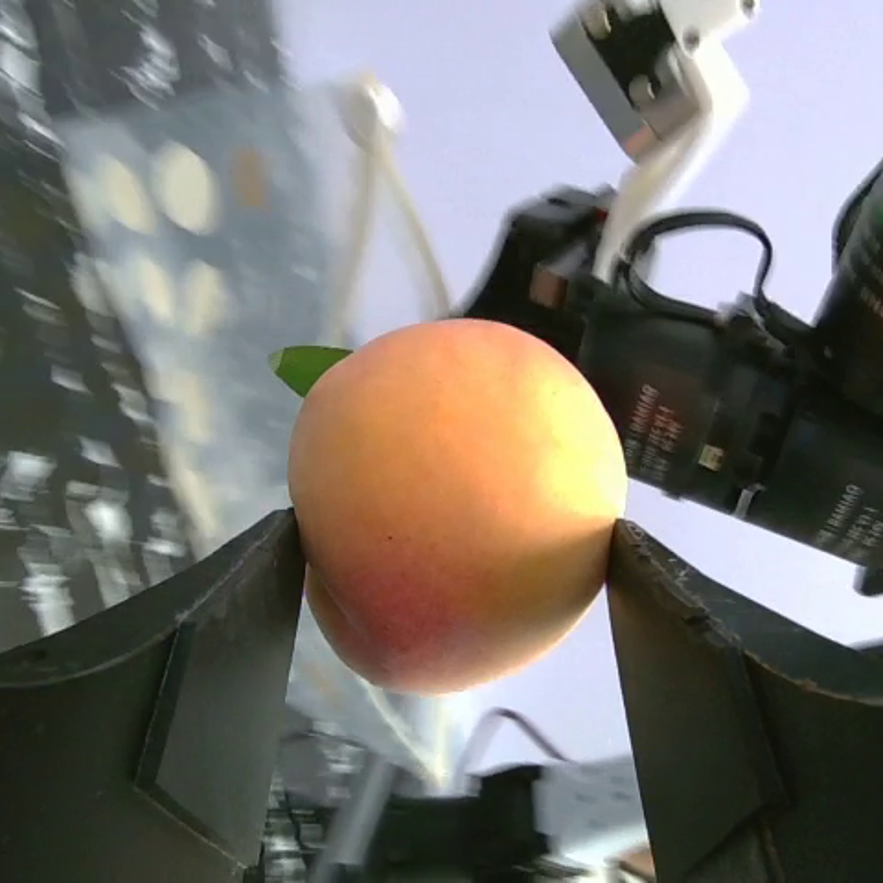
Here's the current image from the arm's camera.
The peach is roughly 6.3 centimeters across.
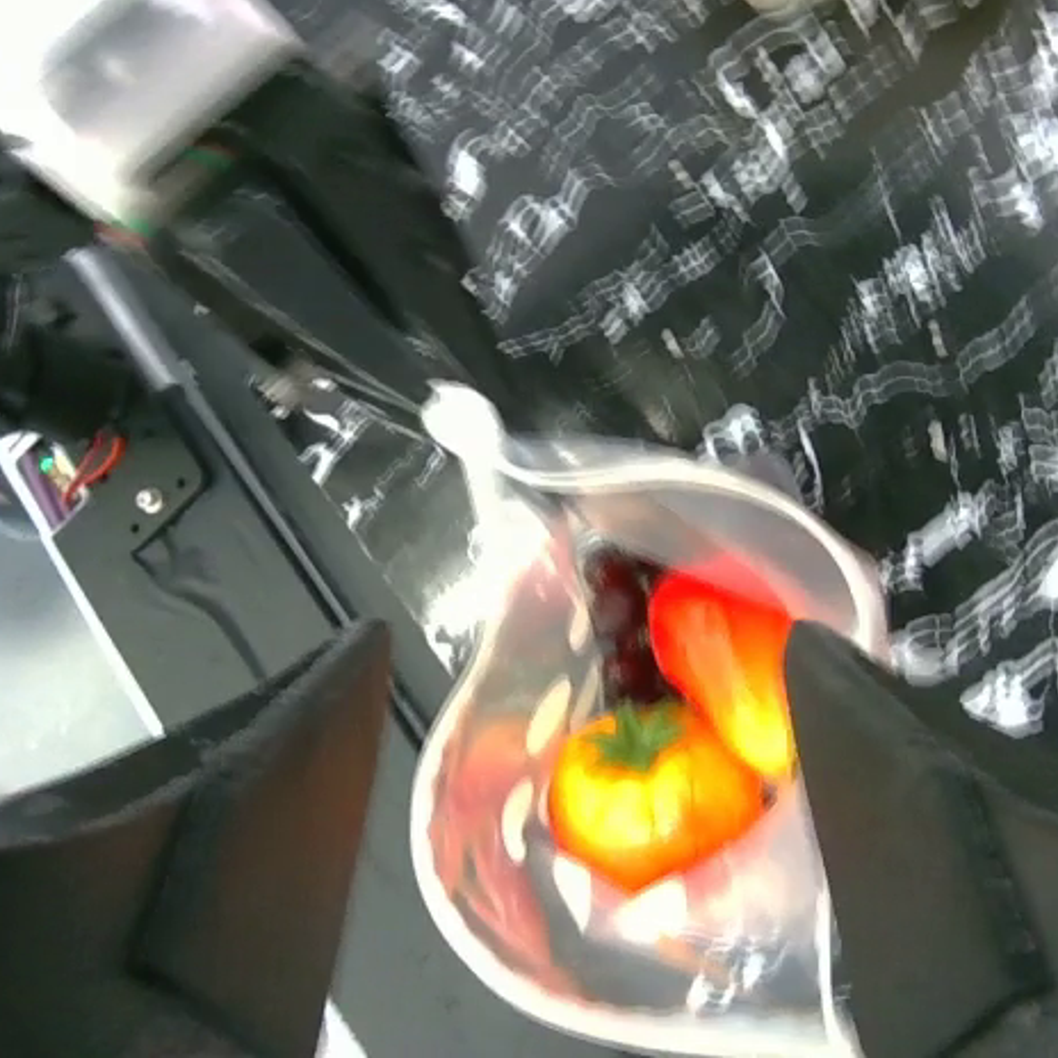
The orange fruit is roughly 6.6 centimeters across.
